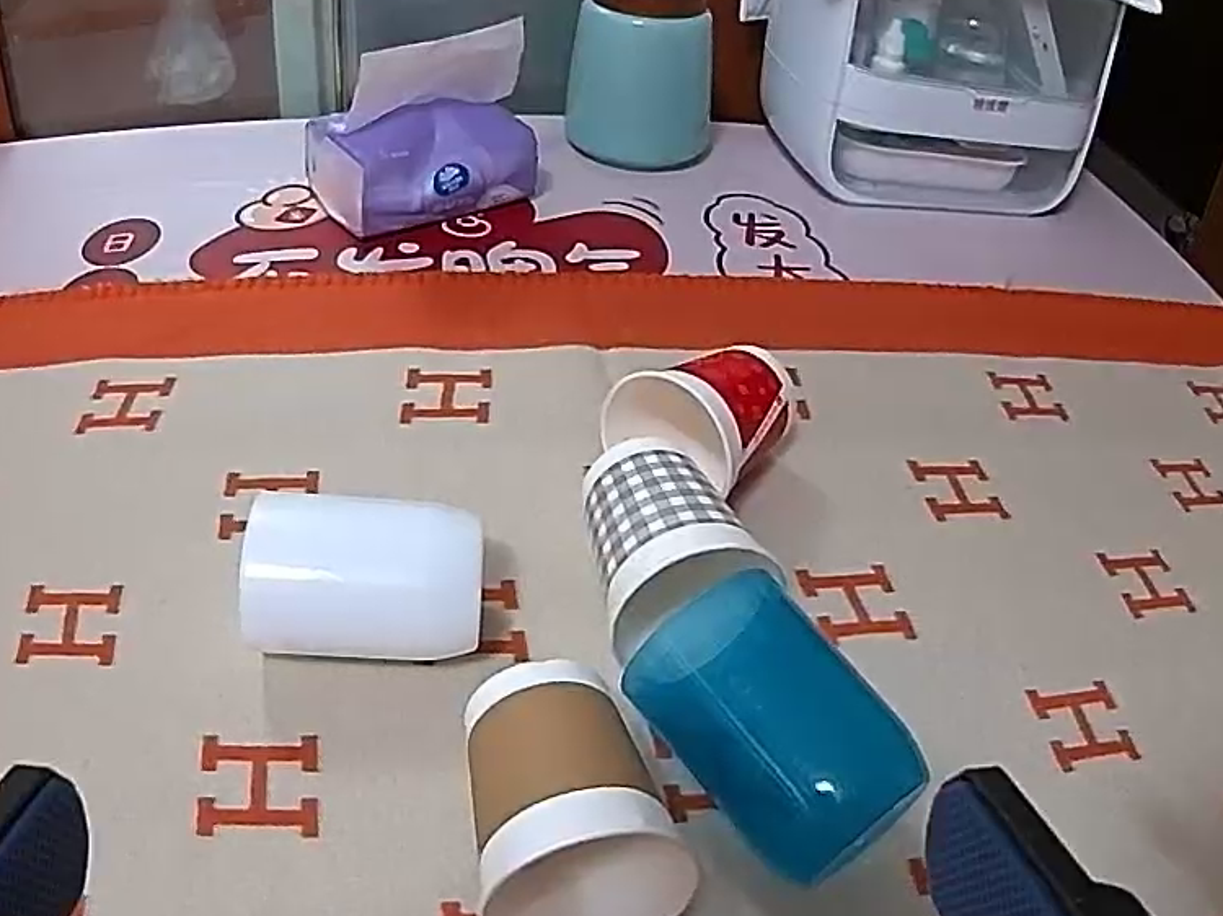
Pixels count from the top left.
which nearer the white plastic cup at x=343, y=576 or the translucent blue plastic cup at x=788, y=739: translucent blue plastic cup
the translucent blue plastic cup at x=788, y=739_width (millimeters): 66
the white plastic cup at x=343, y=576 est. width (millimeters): 62
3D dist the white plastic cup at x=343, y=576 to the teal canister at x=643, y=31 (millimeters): 489
